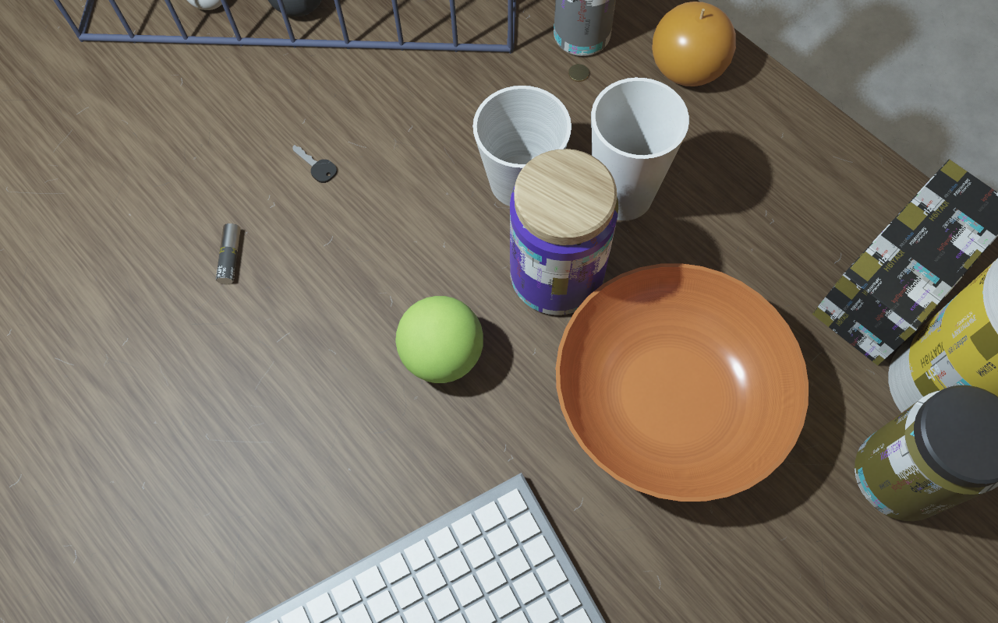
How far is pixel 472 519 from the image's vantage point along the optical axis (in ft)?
2.136

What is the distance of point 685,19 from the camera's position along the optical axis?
2.519 ft

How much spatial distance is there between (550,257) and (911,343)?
28.4 cm

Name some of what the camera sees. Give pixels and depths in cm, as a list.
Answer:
- ball (439, 339): 65.6 cm
- jar (932, 455): 56.3 cm

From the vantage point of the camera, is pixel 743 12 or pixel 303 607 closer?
pixel 303 607

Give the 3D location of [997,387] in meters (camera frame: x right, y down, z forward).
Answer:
(0.325, 0.050, 0.589)

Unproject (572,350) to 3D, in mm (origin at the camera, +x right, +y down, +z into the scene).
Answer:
(56, 30, 683)

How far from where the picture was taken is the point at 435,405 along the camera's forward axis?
2.307 ft

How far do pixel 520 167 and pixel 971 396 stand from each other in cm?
34.9

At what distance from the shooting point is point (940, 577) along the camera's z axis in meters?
0.647

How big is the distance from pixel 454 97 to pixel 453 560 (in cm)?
41.1

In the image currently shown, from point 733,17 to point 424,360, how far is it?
5.028ft

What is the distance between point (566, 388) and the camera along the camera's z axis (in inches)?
26.29

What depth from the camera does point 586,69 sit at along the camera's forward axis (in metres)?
0.826

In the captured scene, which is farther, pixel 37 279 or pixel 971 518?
pixel 37 279

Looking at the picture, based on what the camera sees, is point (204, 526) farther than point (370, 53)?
No

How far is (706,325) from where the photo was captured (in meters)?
0.713

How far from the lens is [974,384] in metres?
0.602
